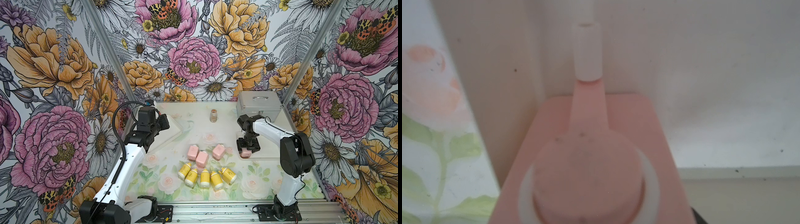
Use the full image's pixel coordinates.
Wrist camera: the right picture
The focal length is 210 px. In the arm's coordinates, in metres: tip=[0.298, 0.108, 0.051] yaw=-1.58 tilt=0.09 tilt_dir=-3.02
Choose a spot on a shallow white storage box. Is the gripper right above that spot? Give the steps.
Shallow white storage box: pixel (792, 172)
Spot straight below the gripper: (603, 150)
Offset right in the image ≈ 0.131 m
Offset up in the image ≈ -0.023 m
Image right, in the arm's axes = (cos(yaw), sin(yaw)) = (cos(-1.58), sin(-1.58)) = (-0.009, -1.000)
Image up, in the arm's axes = (-sin(yaw), cos(yaw)) = (1.000, -0.009)
Move = offset right * image right + offset up * image up = 0.131 * (-0.009, -1.000) + (-0.023) * (1.000, -0.009) = (-0.024, -0.131) m
New position = tip + move = (0.298, 0.108) + (-0.024, -0.131) = (0.274, -0.023) m
Length of the move = sqrt((-0.024)^2 + (-0.131)^2) = 0.133 m
Lined up (within 0.02 m)? 0.133 >= 0.02, so no
